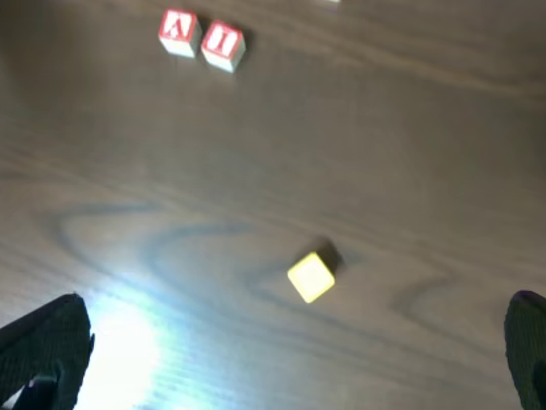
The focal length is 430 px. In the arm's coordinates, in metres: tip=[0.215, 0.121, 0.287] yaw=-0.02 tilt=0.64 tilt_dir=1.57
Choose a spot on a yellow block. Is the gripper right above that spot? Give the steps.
Yellow block: at (311, 277)
Spot straight below the gripper: (298, 280)
Error right in the picture ≈ 0.011 m
Error up in the picture ≈ 0.002 m
Picture right, in the arm's axes = (cos(yaw), sin(yaw)) = (cos(-0.02), sin(-0.02)) = (1.000, -0.020)
Picture up, in the arm's axes = (-sin(yaw), cos(yaw)) = (0.020, 1.000)
Move = error right · picture right + error up · picture up = 0.011 · (1.000, -0.020) + 0.002 · (0.020, 1.000) = (0.011, 0.002) m
Target = tip + move = (0.215, 0.121) + (0.011, 0.002) = (0.226, 0.123) m
Distance to move = √(0.011² + 0.002²) = 0.011 m
Lined up (within 0.02 m)? 0.011 < 0.02, so yes
